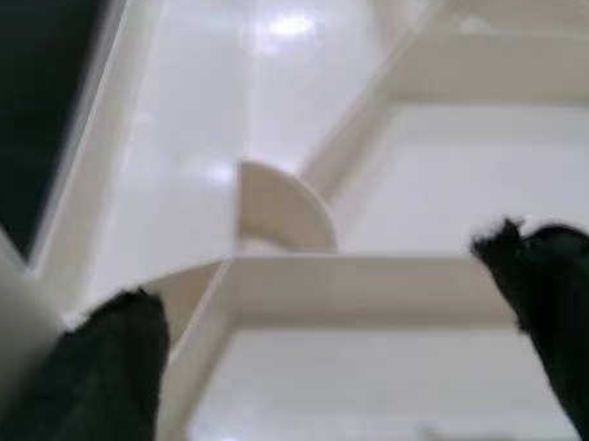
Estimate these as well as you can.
Depth reading at the spot at pixel (77, 423)? (Unit: inches) Leave out the unit.

2.5

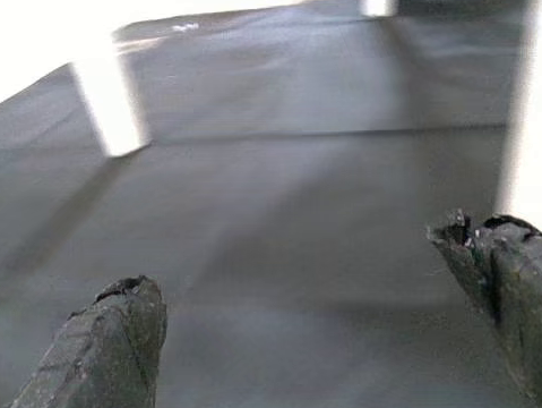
Depth reading at the spot at pixel (368, 143)? (Unit: inches) Leave out the unit.

14.3

